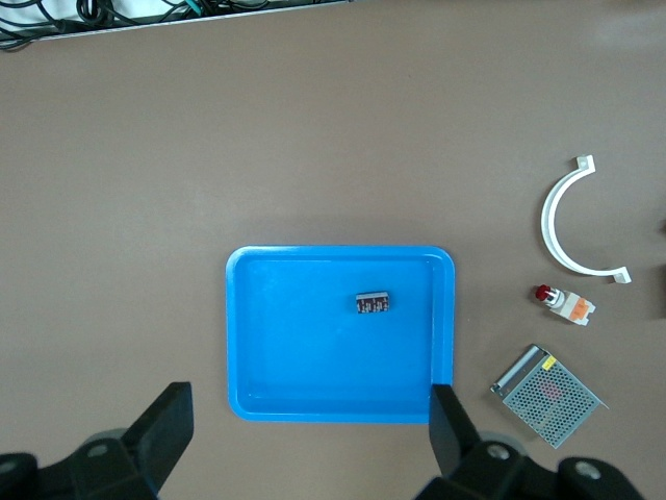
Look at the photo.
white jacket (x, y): No white jacket in view.
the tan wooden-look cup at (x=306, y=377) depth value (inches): No tan wooden-look cup in this image.
